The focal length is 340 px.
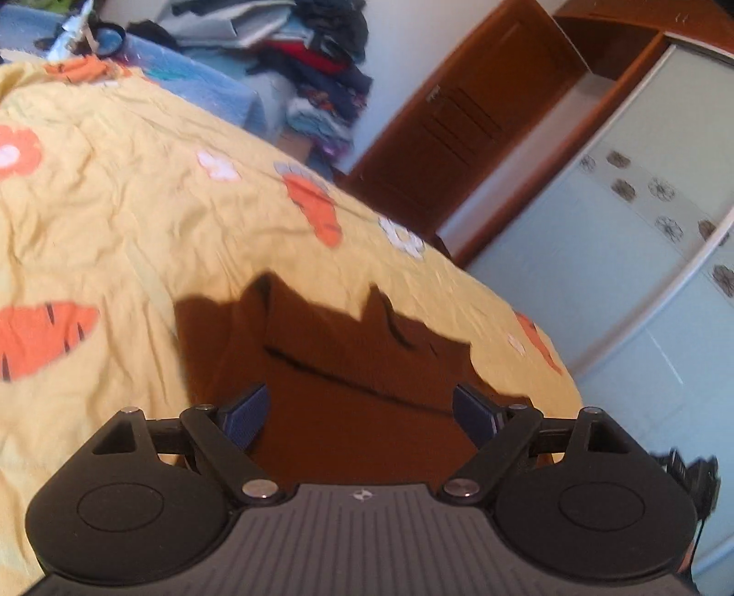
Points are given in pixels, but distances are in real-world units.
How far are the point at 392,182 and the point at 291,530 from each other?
8.264ft

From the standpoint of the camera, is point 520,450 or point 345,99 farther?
point 345,99

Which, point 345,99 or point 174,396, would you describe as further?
point 345,99

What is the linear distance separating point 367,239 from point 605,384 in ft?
2.851

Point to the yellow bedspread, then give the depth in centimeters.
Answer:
(114, 219), 20.9 centimeters

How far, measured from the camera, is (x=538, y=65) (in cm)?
179.3

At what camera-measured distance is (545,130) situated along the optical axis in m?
2.053

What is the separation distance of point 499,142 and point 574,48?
1056mm

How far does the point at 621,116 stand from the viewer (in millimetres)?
997

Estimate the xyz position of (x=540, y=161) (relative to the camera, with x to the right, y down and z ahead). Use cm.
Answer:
(125.7, -103.0, 204.3)

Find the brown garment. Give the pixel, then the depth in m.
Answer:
[358, 394], 0.262 m

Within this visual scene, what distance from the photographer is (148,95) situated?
14.25 inches

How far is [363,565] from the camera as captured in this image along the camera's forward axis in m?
0.041

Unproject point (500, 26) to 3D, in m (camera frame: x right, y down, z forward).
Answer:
(0.925, -1.878, 1.582)

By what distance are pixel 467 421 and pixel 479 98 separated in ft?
8.248

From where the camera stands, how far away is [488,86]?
1920mm

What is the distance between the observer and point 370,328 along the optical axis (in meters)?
0.331

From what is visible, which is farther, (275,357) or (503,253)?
(503,253)

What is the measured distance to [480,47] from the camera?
5.591 ft
